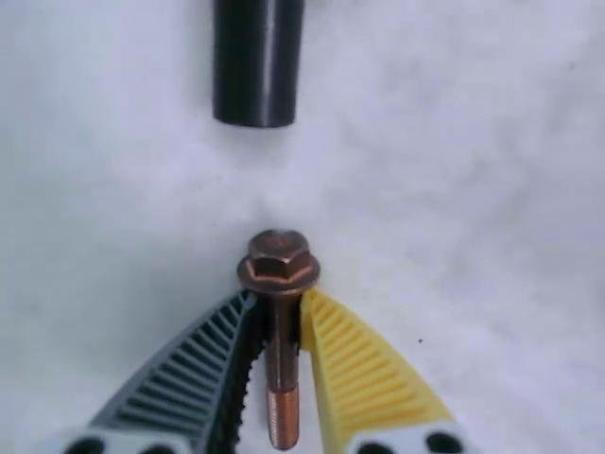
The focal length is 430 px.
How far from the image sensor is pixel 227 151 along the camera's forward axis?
0.354ft

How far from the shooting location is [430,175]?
108 millimetres

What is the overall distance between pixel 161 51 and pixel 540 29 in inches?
3.43

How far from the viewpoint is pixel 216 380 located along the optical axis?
0.089 meters

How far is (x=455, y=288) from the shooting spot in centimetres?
11.9

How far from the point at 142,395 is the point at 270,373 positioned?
44 millimetres

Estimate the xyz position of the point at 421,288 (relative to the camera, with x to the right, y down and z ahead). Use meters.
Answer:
(0.033, 0.017, 0.119)

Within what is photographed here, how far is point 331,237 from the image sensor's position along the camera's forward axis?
115 millimetres

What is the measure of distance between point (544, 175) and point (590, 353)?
5.7 centimetres

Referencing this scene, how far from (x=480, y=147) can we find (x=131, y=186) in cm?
8.9

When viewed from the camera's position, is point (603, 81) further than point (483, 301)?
No

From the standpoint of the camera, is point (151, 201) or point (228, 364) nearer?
point (228, 364)

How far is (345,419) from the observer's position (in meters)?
0.084

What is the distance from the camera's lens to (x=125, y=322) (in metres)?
0.126

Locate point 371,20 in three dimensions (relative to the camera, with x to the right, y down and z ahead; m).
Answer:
(0.015, -0.047, 0.097)

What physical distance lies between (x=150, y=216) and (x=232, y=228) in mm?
22

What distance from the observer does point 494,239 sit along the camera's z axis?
11.4cm

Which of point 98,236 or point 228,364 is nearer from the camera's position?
point 228,364

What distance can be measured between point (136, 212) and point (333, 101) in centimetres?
5.9

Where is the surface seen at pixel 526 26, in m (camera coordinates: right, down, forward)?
(0.050, -0.045, 0.096)

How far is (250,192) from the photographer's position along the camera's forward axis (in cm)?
11.2
